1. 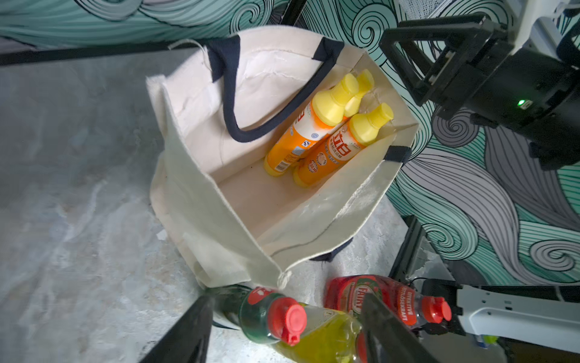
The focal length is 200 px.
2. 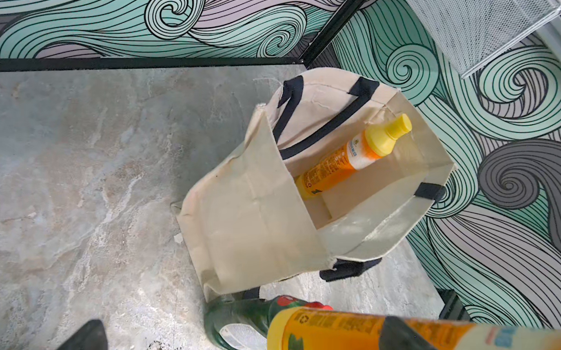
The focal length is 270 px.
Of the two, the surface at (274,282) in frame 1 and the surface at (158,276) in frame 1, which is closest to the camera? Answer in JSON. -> {"value": "surface at (274,282) in frame 1"}
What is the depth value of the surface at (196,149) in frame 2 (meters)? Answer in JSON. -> {"value_m": 0.490}
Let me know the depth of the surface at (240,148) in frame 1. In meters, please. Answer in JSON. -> {"value_m": 0.338}
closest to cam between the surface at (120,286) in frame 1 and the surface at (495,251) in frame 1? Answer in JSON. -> {"value": "surface at (120,286) in frame 1"}
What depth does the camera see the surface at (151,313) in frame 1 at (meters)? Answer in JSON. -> {"value_m": 0.275}
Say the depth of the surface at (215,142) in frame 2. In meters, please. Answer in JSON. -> {"value_m": 0.522}
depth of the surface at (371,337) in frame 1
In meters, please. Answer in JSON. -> {"value_m": 0.085}
